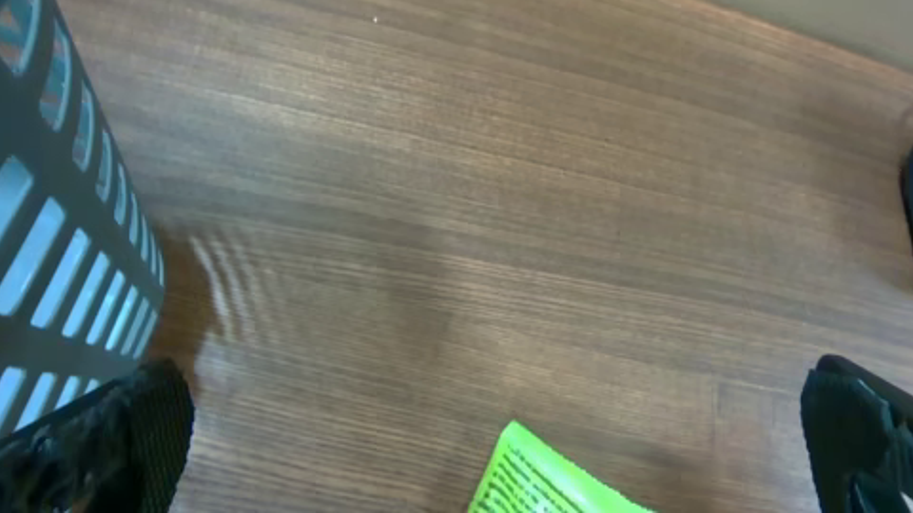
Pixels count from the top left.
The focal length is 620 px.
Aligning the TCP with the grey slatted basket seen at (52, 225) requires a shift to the left.
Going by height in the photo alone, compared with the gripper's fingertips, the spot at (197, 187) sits higher.
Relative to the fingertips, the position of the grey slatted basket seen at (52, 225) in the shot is higher.
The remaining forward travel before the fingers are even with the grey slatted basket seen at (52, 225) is 6.1 cm.
